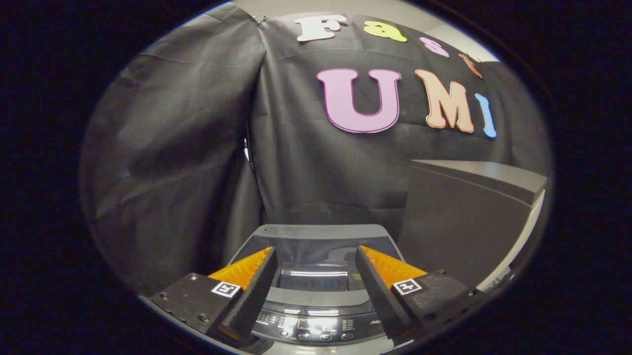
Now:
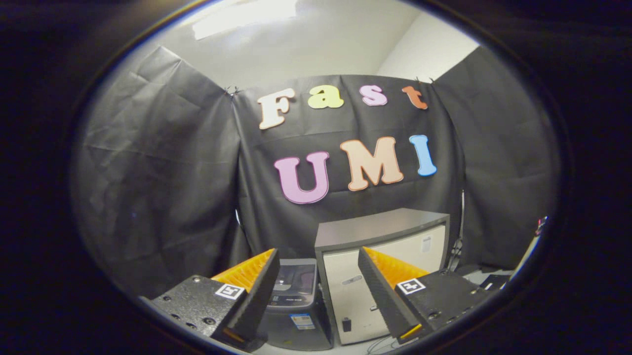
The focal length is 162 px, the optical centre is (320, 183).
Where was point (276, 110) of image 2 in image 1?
[323, 27]
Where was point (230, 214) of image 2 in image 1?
[235, 143]
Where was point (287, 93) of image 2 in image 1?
[336, 18]
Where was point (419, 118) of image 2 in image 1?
[479, 82]
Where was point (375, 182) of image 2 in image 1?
[452, 125]
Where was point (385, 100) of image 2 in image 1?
[447, 54]
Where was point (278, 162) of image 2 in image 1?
[323, 73]
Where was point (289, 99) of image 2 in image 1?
[339, 22]
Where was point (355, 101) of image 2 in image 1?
[418, 44]
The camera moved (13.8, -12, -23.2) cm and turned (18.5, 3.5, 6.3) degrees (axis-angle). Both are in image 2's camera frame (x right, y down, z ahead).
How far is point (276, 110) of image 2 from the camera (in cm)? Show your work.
Same point in image 1: (323, 27)
Lens distortion: too large to triangulate
Depth ≈ 71.6 cm
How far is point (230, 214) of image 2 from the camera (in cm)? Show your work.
Same point in image 1: (235, 143)
Lens distortion: too large to triangulate
Depth ≈ 59.6 cm
